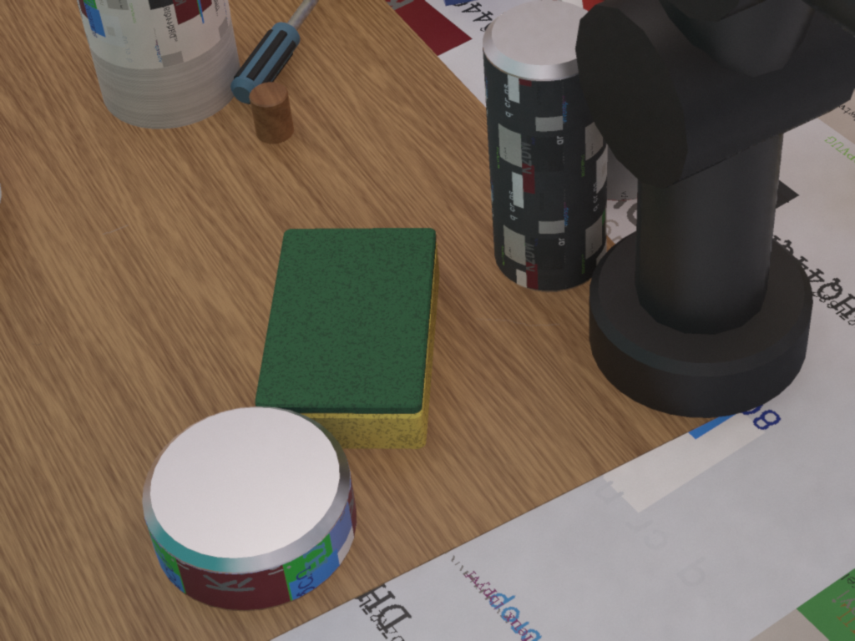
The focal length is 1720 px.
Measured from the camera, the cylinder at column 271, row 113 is 34.5 in away.
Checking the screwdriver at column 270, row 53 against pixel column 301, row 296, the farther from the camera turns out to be the screwdriver at column 270, row 53.
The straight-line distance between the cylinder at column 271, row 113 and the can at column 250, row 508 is 10.4 in.
